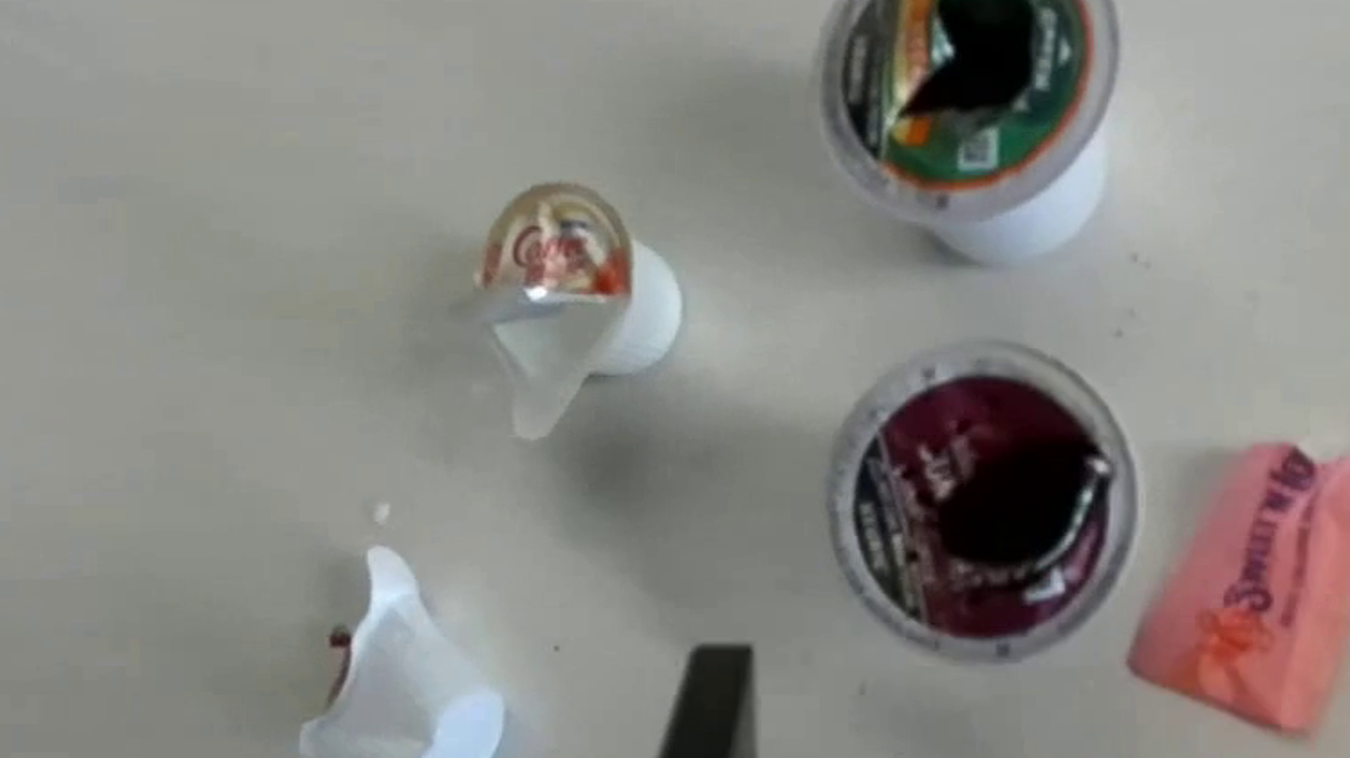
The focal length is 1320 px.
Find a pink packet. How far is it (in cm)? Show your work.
Pixel: (1262, 591)
Opposite edges: (1216, 707), (1314, 456)
Span in pixels = √((1314 - 1216)² + (707 - 456)²) = 269 px
Physical span ≈ 4.6 cm
Depth = focal length × physical span / span in pixels = 1320 × 4.6 / 269 = 22.6 cm
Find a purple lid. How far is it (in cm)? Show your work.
Pixel: (937, 441)
Opposite edges: (982, 345), (982, 661)
Span in pixels = 661 - 345 = 316 px
Physical span ≈ 4.8 cm
Depth = focal length × physical span / span in pixels = 1320 × 4.8 / 316 = 20.1 cm
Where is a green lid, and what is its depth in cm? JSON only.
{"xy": [1053, 130], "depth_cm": 20.3}
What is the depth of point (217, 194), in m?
0.301
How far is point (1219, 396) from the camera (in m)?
0.237
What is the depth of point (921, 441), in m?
0.204
